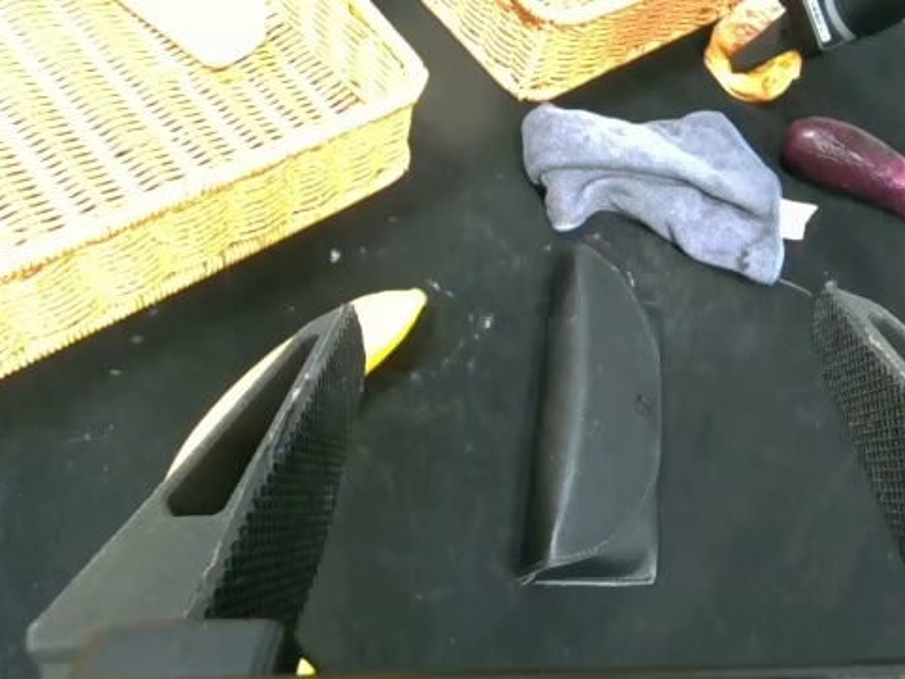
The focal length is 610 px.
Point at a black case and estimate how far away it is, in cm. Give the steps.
Pixel: (596, 425)
Edge pixels: (587, 584), (617, 268)
Apparent span = √((617 − 587)² + (584 − 268)²) = 317 px
Physical span ≈ 16.6 cm
Depth = focal length × physical span / apparent span = 610 × 16.6 / 317 = 31.9 cm
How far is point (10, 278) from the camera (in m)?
0.225
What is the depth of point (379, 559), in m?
0.272
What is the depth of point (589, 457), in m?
0.285
